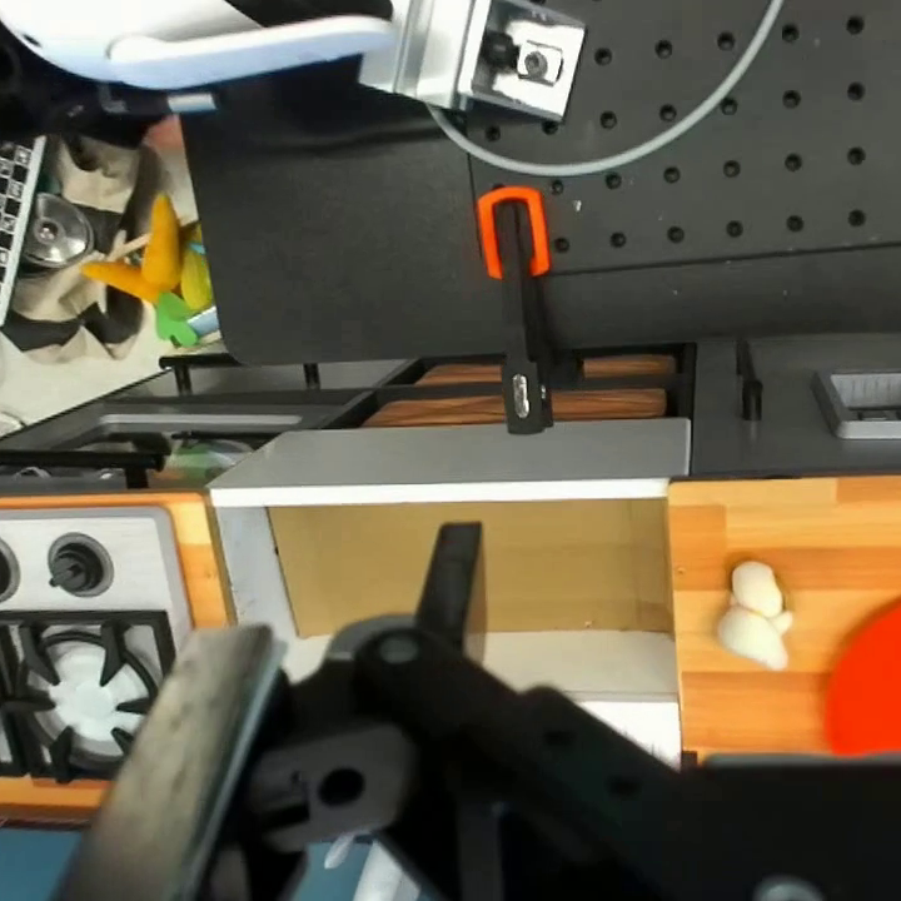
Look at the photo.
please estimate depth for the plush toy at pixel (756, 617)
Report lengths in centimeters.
60 centimeters
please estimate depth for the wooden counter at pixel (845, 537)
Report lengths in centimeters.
59 centimeters
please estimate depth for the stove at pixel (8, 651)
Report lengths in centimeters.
69 centimeters
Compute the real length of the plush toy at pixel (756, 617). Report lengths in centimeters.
6 centimeters
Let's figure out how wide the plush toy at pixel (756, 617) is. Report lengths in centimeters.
4 centimeters
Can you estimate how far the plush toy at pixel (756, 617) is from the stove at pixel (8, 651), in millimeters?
556 millimeters
